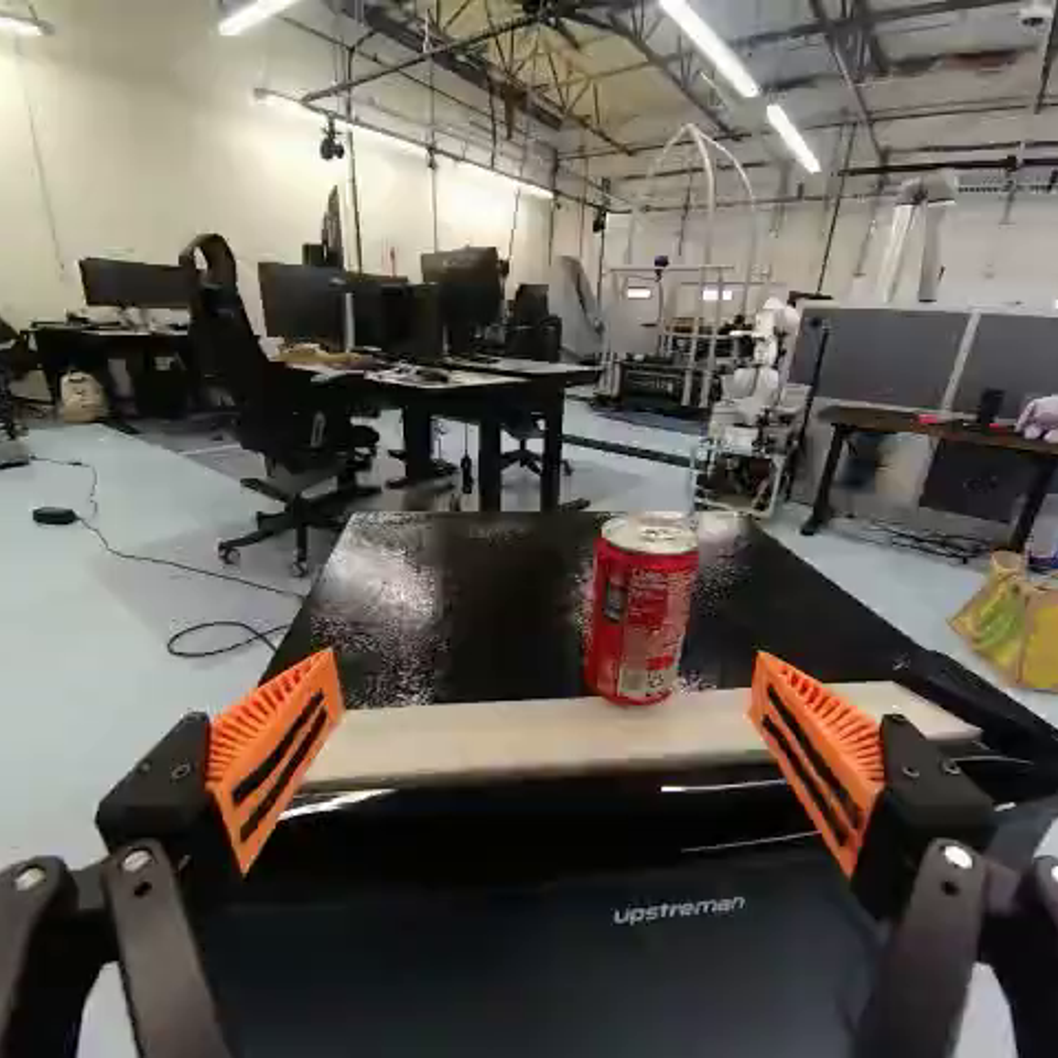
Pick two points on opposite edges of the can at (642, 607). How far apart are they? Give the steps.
Actual size ≈ 5.5 cm
Edge pixels: (590, 601), (688, 613)
Apparent size = √((688 − 590)² + (613 − 601)²) = 99 px
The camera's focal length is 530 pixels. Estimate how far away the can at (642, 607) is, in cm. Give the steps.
Distance = focal length × actual size / apparent size = 530 × 5.5 / 99 = 29.4 cm
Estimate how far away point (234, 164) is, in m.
5.020
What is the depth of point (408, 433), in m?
3.457
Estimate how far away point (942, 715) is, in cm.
32.4
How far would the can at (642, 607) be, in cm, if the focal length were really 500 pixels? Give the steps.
Distance = focal length × actual size / apparent size = 500 × 5.5 / 99 = 27.8 cm
